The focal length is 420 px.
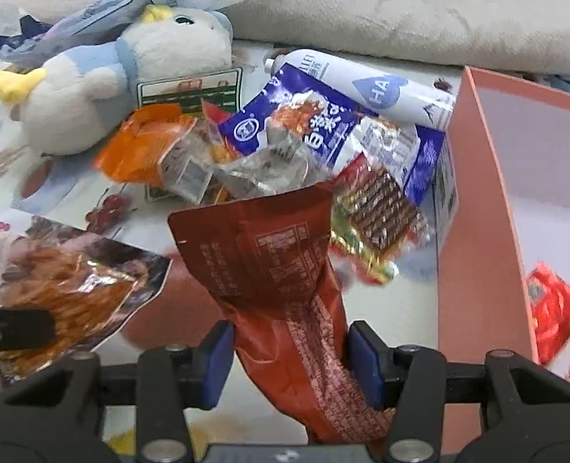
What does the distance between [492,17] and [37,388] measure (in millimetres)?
604

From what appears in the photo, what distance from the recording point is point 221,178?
30.7cm

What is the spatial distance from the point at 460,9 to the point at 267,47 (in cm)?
27.0

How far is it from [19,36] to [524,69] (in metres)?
0.654

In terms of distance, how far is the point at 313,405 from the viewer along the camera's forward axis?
126mm

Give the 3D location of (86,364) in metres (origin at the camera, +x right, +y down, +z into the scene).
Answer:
(-0.043, 0.029, 0.081)

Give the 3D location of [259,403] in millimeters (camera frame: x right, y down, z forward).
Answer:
(-15, 102, 236)

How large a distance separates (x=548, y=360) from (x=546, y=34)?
1.473 feet

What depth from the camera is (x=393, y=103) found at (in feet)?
1.202

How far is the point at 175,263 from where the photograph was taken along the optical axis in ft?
0.990

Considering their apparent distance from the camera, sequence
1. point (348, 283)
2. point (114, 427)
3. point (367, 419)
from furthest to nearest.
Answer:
point (348, 283) > point (114, 427) > point (367, 419)

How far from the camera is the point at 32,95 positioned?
1.017 ft

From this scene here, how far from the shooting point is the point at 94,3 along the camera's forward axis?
37.0cm

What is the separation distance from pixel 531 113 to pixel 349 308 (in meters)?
0.215

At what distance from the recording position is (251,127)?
373 millimetres

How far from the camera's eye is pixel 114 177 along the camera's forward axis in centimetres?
29.9

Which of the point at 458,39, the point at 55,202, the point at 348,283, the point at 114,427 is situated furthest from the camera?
the point at 458,39

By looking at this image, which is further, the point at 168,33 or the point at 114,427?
the point at 168,33

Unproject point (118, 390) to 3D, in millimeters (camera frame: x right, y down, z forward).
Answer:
(-36, 35, 83)

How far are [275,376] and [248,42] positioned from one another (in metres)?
0.505

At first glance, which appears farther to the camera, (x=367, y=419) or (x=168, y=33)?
(x=168, y=33)

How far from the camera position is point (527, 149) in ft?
1.031

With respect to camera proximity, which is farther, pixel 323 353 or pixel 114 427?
pixel 114 427
